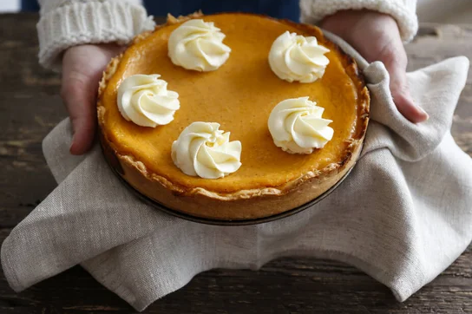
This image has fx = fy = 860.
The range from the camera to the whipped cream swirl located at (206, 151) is seventy-four centimetres.
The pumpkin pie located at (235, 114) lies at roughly eighty centimetres from the camera.
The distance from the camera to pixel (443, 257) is eighty centimetres.
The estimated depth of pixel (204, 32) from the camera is eighty-four centimetres.
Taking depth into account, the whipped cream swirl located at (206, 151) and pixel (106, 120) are eleven centimetres apart.
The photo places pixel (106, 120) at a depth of seventy-nine centimetres.
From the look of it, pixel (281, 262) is eighty-two centimetres from the camera.
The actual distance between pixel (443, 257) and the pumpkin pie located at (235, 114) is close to twenty-three centimetres.
